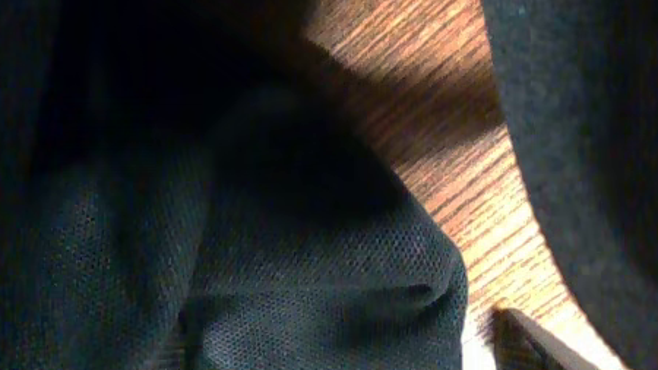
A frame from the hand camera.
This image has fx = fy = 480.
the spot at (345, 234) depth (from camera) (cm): 9.4
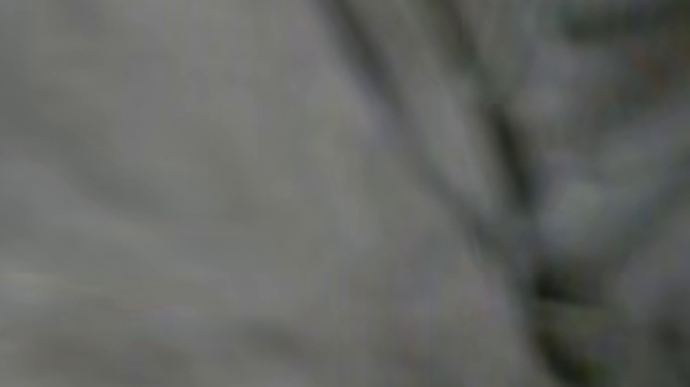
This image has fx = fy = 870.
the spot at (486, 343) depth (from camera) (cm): 22.0
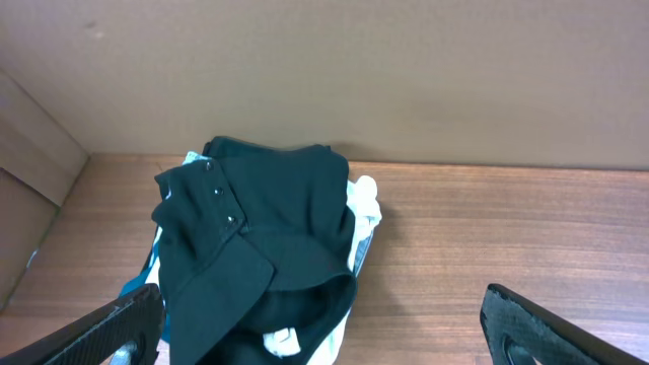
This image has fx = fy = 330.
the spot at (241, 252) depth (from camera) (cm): 30.5
